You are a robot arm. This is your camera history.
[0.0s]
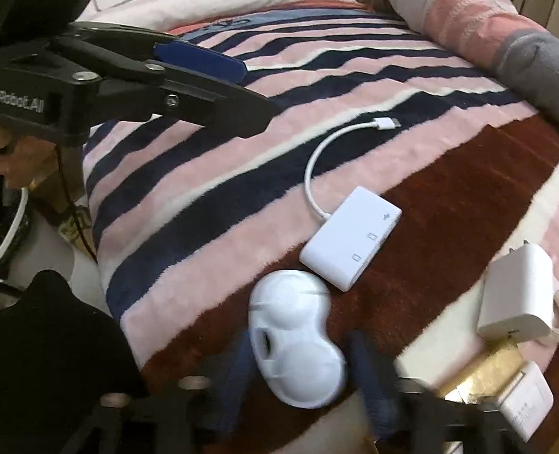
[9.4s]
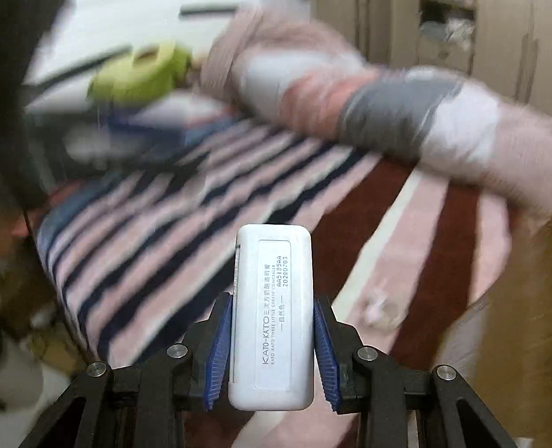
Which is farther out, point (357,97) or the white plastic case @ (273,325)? point (357,97)
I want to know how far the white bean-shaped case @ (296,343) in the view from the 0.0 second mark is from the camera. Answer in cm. 10.1
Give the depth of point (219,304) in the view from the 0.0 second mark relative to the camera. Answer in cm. 12.8
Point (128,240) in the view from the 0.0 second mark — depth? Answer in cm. 16.1
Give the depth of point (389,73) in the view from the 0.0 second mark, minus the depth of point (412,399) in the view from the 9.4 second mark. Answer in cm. 19.6
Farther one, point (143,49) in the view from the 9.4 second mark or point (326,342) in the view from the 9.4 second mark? point (143,49) in the view from the 9.4 second mark
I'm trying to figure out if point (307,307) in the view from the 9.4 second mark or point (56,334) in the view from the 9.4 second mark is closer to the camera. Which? point (307,307) in the view from the 9.4 second mark
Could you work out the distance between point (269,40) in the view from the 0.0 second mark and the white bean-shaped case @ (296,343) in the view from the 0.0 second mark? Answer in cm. 38.0
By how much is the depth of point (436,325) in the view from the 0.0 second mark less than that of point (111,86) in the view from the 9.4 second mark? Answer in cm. 52.1
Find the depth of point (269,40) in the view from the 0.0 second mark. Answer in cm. 31.9
